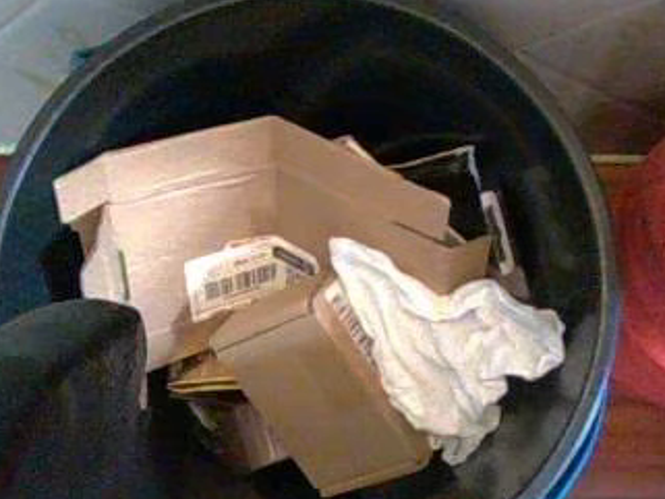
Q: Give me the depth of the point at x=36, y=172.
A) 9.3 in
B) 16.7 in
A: B) 16.7 in
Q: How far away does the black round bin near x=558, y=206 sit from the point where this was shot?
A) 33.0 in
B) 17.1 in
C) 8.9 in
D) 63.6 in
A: B) 17.1 in
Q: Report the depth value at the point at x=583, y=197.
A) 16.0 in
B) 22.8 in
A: A) 16.0 in
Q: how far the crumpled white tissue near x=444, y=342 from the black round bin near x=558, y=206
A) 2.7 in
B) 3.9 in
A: B) 3.9 in
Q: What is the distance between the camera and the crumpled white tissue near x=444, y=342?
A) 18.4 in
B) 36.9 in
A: A) 18.4 in
